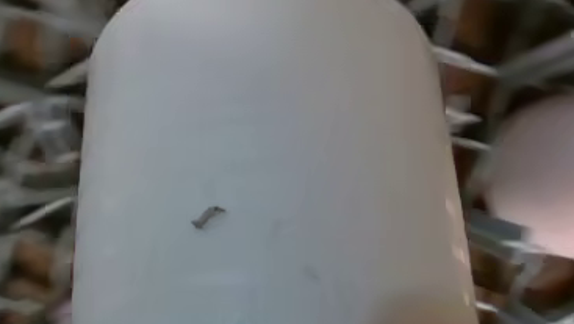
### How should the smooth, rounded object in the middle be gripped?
Grip it gently but firmly by its sides, as its smooth surface could slip.

### What's the camera depth reading for pixel 110,187? Spell it out.
Seventy-seven millimetres

### What's the distance to the point at 271,227 from the camera position? Spell it out.
Sixty-seven millimetres

### Estimate, in the real 3D scene, the distance from pixel 88,44 to the point at 271,227. Spell it out.
Two hundred thirty-six millimetres

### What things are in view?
white rounded object, pinkish rounded object, blurry grey strips, brown patches

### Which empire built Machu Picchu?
the Inca Empire

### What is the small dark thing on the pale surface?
a small mark or speck

